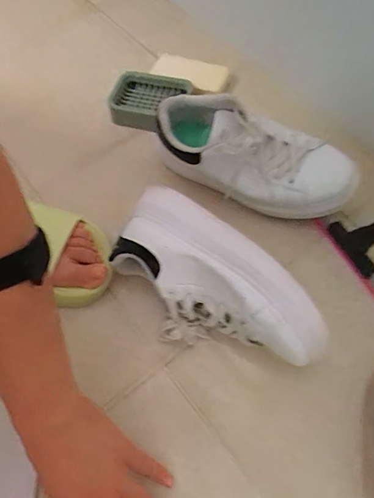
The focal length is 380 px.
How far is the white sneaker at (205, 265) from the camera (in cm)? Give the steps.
Edges: (125, 226), (319, 357)
True size across the line of sight ≈ 25.7 cm
Apparent size = √((319 - 125)² + (357 - 226)²) = 234 px
Depth = focal length · true size / apparent size = 380 · 25.7 / 234 = 41.7 cm
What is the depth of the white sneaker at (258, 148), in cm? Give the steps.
Edges: (157, 109), (348, 200)
True size across the line of sight ≈ 27.3 cm
Apparent size = √((348 - 157)² + (200 - 109)²) = 212 px
Depth = focal length · true size / apparent size = 380 · 27.3 / 212 = 48.9 cm
